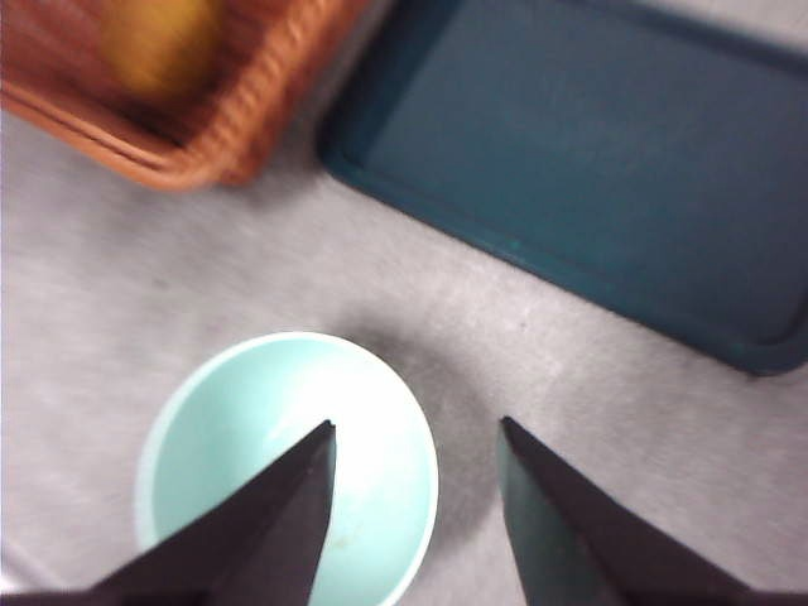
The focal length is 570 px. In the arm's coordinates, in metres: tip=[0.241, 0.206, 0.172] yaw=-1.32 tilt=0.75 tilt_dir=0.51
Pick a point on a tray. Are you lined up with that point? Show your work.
Tray: pixel (581, 166)
Spot straight below the gripper: (485, 475)
Offset right in the picture ≈ 0.054 m
Offset up in the picture ≈ 0.151 m
Picture right, in the arm's axes = (cos(yaw), sin(yaw)) = (cos(-1.32), sin(-1.32)) = (0.248, -0.969)
Picture up, in the arm's axes = (-sin(yaw), cos(yaw)) = (0.969, 0.248)
Move = offset right * picture right + offset up * picture up = 0.054 * (0.248, -0.969) + 0.151 * (0.969, 0.248) = (0.160, -0.015) m
New position = tip + move = (0.241, 0.206) + (0.160, -0.015) = (0.401, 0.191) m
Length of the move = sqrt(0.160^2 + (-0.015)^2) = 0.161 m
Lined up (within 0.02 m)? 0.161 >= 0.02, so no
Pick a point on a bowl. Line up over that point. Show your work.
Bowl: pixel (253, 417)
Spot straight below the gripper: (485, 475)
Offset right in the picture ≈ -0.104 m
Offset up in the picture ≈ 0.025 m
Picture right, in the arm's axes = (cos(yaw), sin(yaw)) = (cos(-1.32), sin(-1.32)) = (0.248, -0.969)
Picture up, in the arm's axes = (-sin(yaw), cos(yaw)) = (0.969, 0.248)
Move = offset right * picture right + offset up * picture up = -0.104 * (0.248, -0.969) + 0.025 * (0.969, 0.248) = (-0.002, 0.107) m
New position = tip + move = (0.241, 0.206) + (-0.002, 0.107) = (0.239, 0.313) m
Length of the move = sqrt((-0.002)^2 + 0.107^2) = 0.107 m
Lined up before the move (within 0.02 m)? 0.107 >= 0.02, so no
